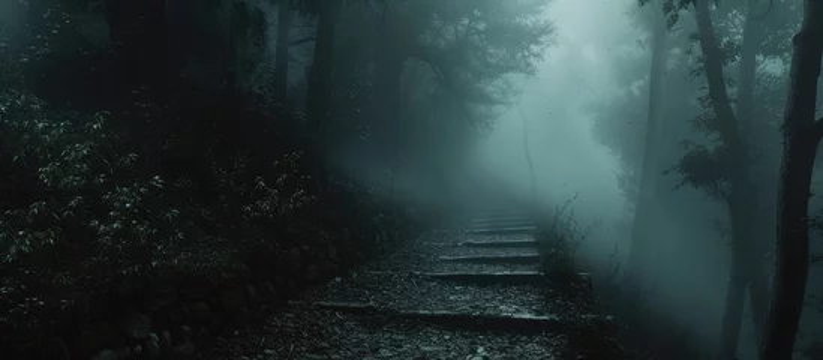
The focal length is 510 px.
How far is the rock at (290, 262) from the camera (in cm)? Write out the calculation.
Opposite edges: (290, 247), (290, 273)
True span: about 33.0 cm
Span in the image = 273 - 247 = 26 px
Distance from the camera = focal length * true span / span in the image = 510 * 33.0 / 26 = 647.3 cm
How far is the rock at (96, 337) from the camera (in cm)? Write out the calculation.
Opposite edges: (77, 346), (114, 328)
True span: about 28.3 cm
Span in the image = sqrt((114 - 77)^2 + (346 - 328)^2) = 41 px
Distance from the camera = focal length * true span / span in the image = 510 * 28.3 / 41 = 352.0 cm
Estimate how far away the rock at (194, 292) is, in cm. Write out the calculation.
Opposite edges: (182, 292), (208, 294)
True span: about 25.1 cm
Span in the image = sqrt((208 - 182)^2 + (294 - 292)^2) = 26 px
Distance from the camera = focal length * true span / span in the image = 510 * 25.1 / 26 = 492.3 cm
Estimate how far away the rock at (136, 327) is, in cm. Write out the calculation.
Opposite edges: (123, 326), (151, 326)
True span: about 21.2 cm
Span in the image = 151 - 123 = 28 px
Distance from the camera = focal length * true span / span in the image = 510 * 21.2 / 28 = 386.1 cm
